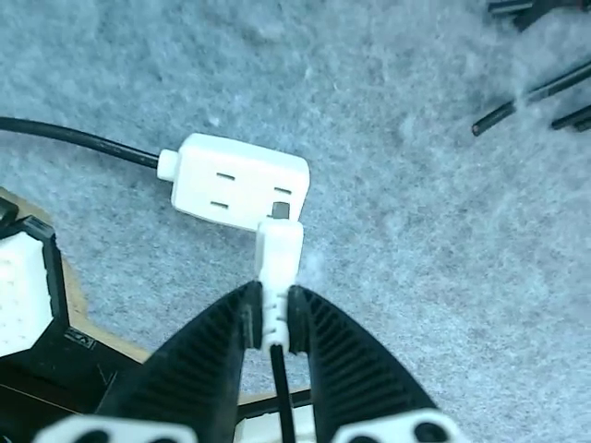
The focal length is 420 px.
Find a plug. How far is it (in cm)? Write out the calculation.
Location: (228, 182)
Edge pixels: (158, 165), (304, 199)
Apparent size = √((304 - 158)² + (199 - 165)²) = 150 px
Physical size ≈ 5.8 cm
Depth = focal length · physical size / apparent size = 420 · 5.8 / 150 = 16.2 cm
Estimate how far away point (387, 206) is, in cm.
18.3
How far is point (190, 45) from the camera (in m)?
0.152
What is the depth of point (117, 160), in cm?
17.3
